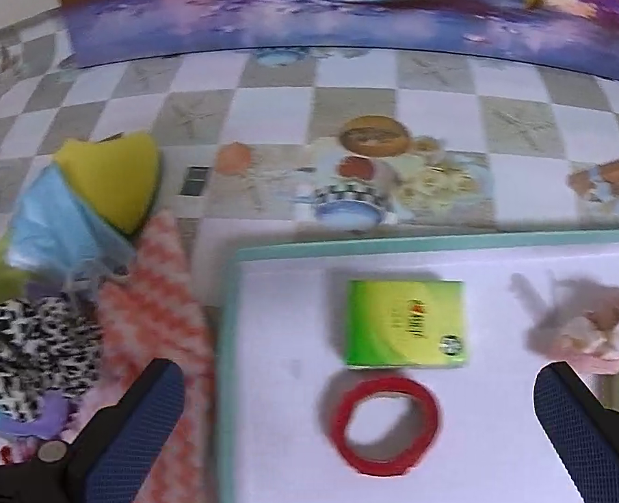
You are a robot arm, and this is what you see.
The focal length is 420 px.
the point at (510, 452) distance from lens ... 196 millimeters
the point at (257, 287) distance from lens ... 253 millimeters
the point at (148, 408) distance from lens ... 92 millimeters
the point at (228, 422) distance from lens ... 201 millimeters
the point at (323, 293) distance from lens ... 248 millimeters
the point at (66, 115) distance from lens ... 352 millimeters
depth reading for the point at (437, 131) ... 292 millimeters
